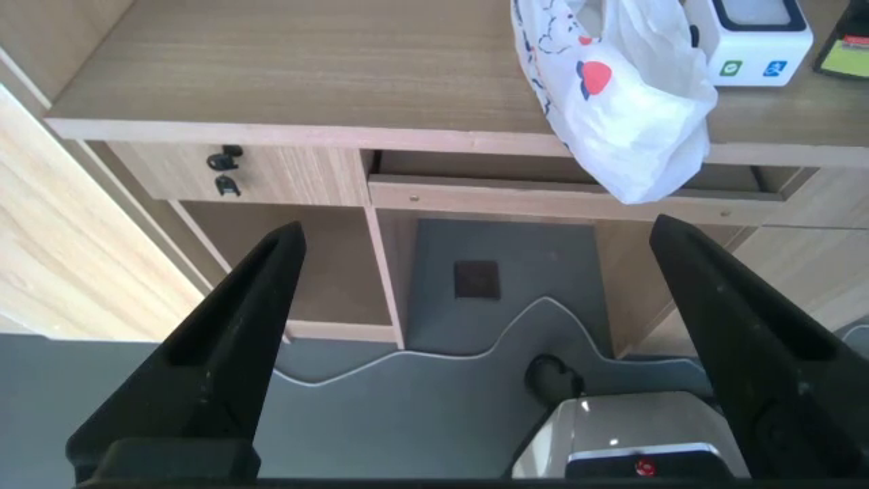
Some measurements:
Query: The drawer at (285, 174) — real length?
[A] 16.1cm [B] 9.6cm [C] 44.8cm [D] 26.8cm
Result: [D] 26.8cm
Query: What's the distance from my viewpoint to the bag?
[A] 31.5cm [B] 21.6cm
Result: [A] 31.5cm
Query: how far is it the bag at (614, 69) to the drawer at (285, 174)
[A] 34.6cm [B] 21.9cm [C] 54.9cm
Result: [A] 34.6cm
